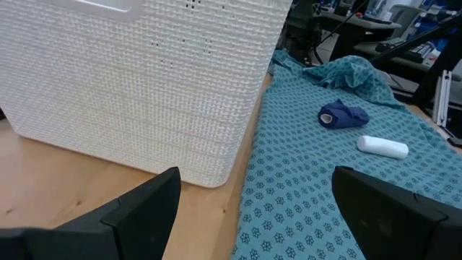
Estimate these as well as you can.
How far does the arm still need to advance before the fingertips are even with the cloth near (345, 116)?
318mm.
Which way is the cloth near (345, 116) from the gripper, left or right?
Right.
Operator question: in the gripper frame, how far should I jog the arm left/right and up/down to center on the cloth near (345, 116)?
Right: 196mm; down: 63mm.
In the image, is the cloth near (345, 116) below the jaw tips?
No.
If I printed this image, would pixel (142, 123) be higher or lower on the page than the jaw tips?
Higher.
